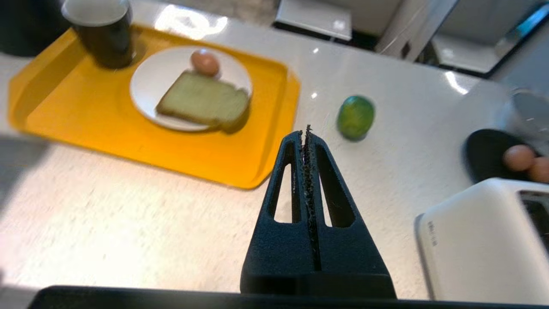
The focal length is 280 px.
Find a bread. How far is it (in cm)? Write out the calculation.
Position in the image: (202, 102)
Endpoints: (167, 90), (248, 112)
Apparent size = sqrt((248 - 167)^2 + (112 - 90)^2) = 84 px
True size ≈ 13.9 cm
Distance from the camera = focal length * true size / apparent size = 280 * 13.9 / 84 = 46.3 cm
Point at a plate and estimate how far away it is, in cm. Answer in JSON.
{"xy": [146, 86], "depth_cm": 46.6}
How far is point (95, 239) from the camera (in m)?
0.338
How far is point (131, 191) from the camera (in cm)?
37.7
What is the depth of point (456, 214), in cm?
33.7
